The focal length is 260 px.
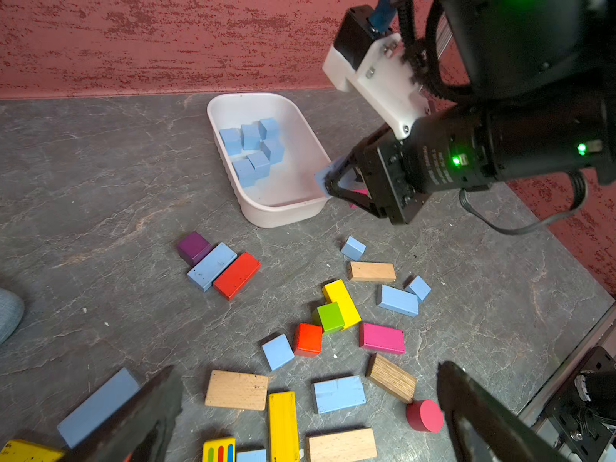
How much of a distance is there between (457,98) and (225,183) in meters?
0.356

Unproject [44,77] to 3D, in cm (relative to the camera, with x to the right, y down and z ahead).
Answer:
(-43.5, -23.7, 42.9)

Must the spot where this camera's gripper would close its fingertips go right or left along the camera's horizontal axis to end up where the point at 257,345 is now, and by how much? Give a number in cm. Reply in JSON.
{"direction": "left", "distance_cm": 6.3}

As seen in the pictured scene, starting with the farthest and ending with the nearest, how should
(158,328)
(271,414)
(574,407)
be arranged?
1. (574,407)
2. (158,328)
3. (271,414)

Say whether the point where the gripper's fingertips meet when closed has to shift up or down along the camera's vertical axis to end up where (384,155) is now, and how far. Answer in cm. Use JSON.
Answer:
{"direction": "up", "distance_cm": 10.2}

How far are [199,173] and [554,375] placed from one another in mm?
651

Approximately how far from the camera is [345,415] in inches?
12.07

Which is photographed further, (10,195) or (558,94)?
(10,195)

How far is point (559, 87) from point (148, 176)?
465 millimetres

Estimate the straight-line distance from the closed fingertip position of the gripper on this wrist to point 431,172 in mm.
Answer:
157

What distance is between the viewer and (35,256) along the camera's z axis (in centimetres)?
30.9

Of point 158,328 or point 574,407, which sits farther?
point 574,407

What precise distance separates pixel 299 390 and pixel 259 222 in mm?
213

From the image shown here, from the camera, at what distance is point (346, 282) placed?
0.399 metres

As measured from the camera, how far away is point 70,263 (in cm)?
31.5

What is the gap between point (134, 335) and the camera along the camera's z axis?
0.294m

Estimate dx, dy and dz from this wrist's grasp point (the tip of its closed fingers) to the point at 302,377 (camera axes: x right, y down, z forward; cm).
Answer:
(-0.8, 11.7, 22.0)

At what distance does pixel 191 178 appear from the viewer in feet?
1.389

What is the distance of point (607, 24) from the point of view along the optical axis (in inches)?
4.18

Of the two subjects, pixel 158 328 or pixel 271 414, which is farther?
pixel 158 328

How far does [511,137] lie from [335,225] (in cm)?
31.5

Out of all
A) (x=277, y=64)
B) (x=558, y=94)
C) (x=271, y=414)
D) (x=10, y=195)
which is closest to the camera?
(x=558, y=94)

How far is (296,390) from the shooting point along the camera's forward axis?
1.007 ft

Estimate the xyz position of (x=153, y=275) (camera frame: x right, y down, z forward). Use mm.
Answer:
(-197, 53, 332)

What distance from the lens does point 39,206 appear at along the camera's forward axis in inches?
13.36

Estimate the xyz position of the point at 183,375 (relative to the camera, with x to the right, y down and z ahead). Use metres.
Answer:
(-0.137, 0.148, 0.287)
